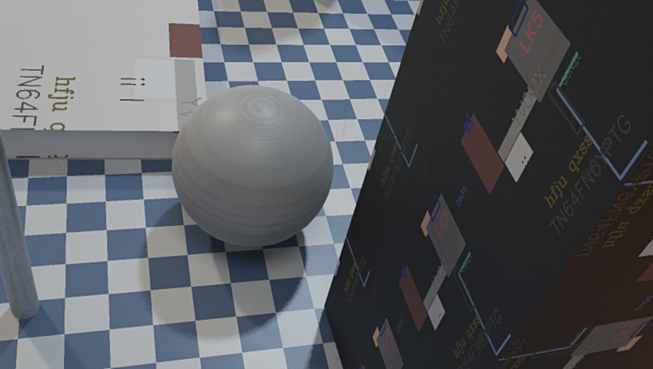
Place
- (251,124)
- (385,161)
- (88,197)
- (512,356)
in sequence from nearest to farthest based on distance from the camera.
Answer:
(512,356) < (385,161) < (251,124) < (88,197)

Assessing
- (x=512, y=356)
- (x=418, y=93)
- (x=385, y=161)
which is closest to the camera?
(x=512, y=356)

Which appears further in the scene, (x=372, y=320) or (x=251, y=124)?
(x=251, y=124)

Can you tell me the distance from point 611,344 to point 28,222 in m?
0.20

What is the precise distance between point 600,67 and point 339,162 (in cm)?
19.9

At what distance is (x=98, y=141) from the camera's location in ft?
0.89

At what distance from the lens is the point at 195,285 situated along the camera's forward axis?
0.803 feet

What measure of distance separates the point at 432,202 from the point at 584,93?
5.7 cm

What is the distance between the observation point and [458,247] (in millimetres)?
149

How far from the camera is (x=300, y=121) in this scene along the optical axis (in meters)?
0.23

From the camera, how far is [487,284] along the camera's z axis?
0.14m

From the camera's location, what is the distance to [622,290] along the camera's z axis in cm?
12.8

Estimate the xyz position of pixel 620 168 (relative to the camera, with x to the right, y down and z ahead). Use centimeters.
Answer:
(4.2, -0.2, 10.1)

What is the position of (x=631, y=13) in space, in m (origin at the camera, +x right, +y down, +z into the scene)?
(0.042, -0.023, 0.096)

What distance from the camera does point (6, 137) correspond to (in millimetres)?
262

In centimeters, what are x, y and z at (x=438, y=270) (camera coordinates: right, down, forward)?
(2.5, 2.0, 15.9)

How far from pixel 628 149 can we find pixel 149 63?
0.767 ft

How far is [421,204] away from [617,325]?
0.05 metres

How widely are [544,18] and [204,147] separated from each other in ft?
0.44

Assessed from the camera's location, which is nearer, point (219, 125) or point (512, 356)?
point (512, 356)

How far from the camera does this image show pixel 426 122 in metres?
0.16

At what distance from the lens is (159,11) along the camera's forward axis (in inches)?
12.65

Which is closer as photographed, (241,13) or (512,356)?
(512,356)
